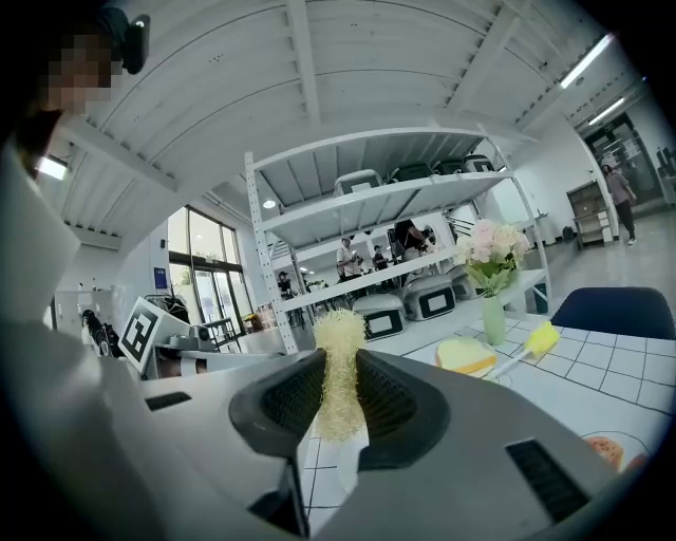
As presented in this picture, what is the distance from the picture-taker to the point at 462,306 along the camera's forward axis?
89.9 centimetres

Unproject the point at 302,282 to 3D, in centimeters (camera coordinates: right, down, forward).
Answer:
(-32.9, 8.2, 130.5)

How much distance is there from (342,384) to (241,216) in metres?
7.103

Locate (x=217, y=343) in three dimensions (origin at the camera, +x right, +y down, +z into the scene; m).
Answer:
(-2.802, 1.595, 2.864)

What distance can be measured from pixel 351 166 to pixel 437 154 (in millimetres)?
856

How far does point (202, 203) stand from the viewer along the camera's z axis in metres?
3.869

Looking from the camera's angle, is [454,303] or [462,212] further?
[462,212]

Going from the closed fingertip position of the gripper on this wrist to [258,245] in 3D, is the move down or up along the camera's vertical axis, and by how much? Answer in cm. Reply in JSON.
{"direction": "up", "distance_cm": 19.3}

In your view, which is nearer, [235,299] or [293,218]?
[293,218]

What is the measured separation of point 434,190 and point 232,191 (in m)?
5.574

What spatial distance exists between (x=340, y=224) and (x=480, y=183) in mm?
1154

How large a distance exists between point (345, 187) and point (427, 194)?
0.571 m

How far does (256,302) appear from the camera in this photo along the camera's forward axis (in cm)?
581.0

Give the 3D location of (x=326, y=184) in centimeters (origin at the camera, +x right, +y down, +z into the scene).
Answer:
(-12.9, -75.7, 125.7)

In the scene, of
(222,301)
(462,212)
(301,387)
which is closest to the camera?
(301,387)

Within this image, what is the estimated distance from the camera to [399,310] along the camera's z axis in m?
0.861

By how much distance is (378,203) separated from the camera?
971 mm

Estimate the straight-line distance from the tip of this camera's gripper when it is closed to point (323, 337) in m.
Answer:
0.009

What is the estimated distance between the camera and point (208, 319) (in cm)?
356.6

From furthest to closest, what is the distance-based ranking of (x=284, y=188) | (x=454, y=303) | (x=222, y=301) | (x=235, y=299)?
(x=235, y=299) > (x=222, y=301) > (x=284, y=188) > (x=454, y=303)

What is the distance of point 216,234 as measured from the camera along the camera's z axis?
4830 millimetres

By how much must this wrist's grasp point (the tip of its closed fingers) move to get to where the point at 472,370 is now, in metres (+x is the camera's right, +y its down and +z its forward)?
(0.260, 0.136, 0.122)

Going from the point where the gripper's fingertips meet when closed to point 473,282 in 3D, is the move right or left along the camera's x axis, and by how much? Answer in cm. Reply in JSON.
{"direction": "right", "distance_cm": 32.1}

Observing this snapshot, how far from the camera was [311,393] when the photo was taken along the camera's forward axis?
86 millimetres

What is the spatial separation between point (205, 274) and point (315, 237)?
15.684 ft

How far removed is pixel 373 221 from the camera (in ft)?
4.322
